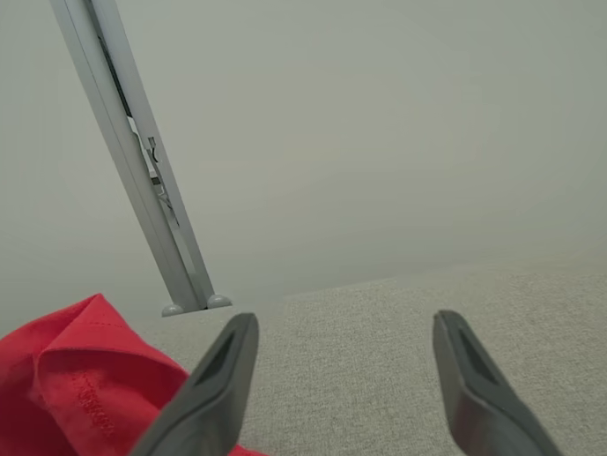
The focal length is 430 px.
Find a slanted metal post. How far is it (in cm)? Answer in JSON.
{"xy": [128, 154], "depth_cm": 62.2}
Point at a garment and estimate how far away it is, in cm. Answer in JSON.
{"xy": [68, 393], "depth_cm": 16.3}
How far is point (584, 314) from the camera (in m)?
0.322
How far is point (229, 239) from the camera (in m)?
0.690
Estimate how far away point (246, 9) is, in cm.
54.7
